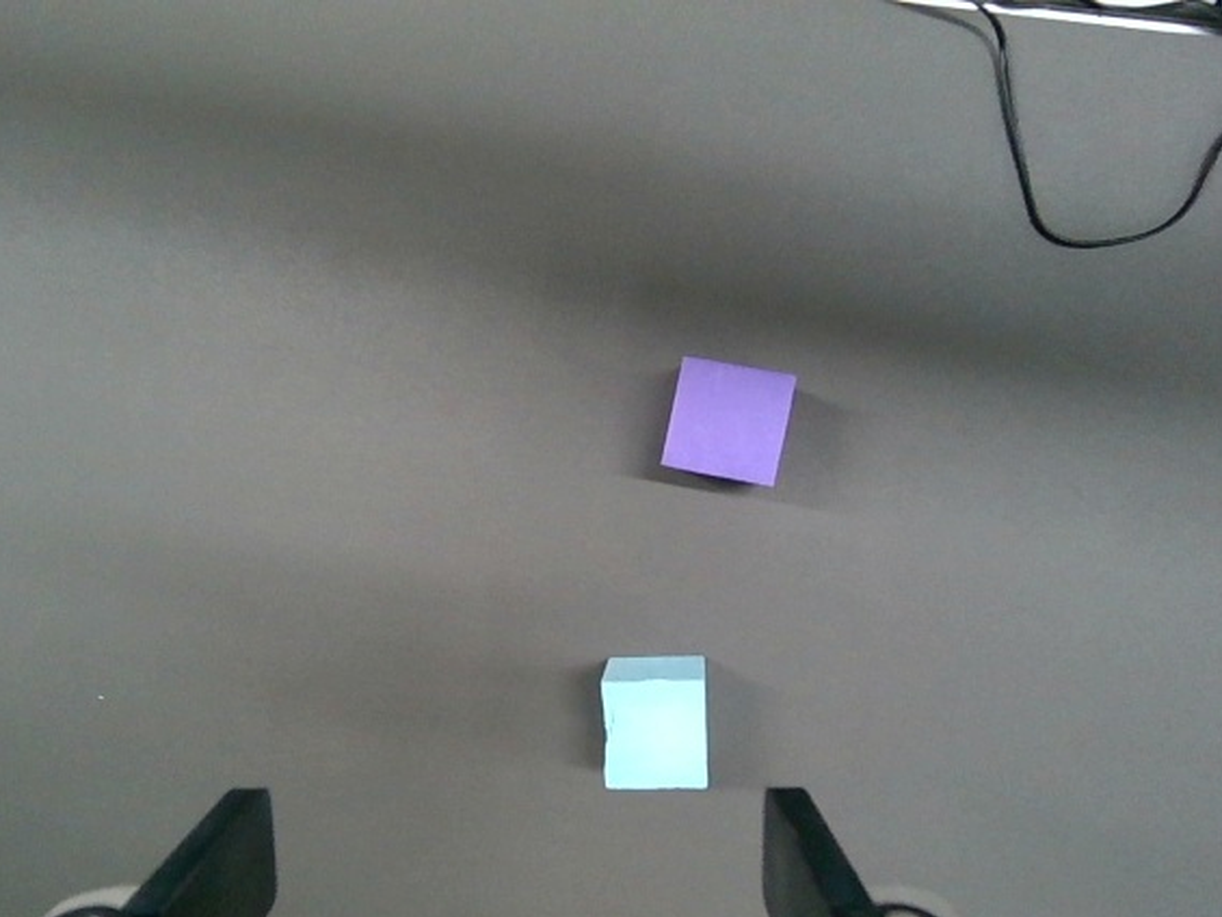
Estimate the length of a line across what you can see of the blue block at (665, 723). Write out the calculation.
Real span ≈ 5.7 cm
Opposite edges: (604, 723), (708, 723)
Apparent span = 708 - 604 = 104 px
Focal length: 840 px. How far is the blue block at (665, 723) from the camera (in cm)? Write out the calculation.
Depth = focal length × real span / apparent span = 840 × 5.7 / 104 = 46.0 cm
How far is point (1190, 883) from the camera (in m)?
0.495
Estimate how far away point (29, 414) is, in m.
0.573
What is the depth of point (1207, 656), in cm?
48.4
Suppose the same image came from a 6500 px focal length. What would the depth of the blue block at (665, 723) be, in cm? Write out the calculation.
Depth = focal length × real span / apparent span = 6500 × 5.7 / 104 = 356.2 cm
